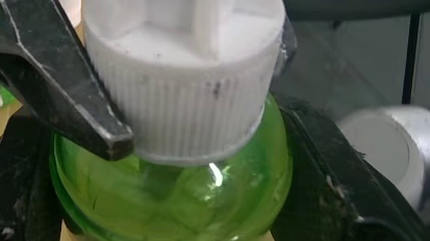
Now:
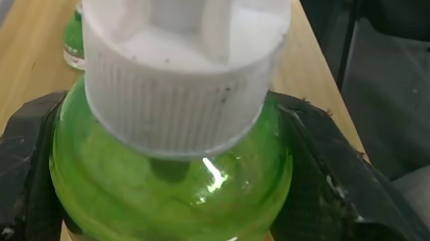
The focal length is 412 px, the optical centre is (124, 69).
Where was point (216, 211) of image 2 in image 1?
moved
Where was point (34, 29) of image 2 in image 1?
out of view
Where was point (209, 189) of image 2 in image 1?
moved
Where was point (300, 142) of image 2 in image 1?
on the gripper
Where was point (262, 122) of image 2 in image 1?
on the gripper
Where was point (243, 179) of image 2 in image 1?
on the gripper
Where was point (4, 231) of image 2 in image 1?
on the gripper
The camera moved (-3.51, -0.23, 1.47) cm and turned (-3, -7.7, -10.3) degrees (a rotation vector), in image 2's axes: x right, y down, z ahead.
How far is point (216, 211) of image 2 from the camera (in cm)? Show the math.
Match in image 1: it moved, so can't triangulate
Depth ≈ 6.3 cm
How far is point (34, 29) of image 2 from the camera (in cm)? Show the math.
Match in image 1: out of view, so can't triangulate
Depth ≈ 38.6 cm
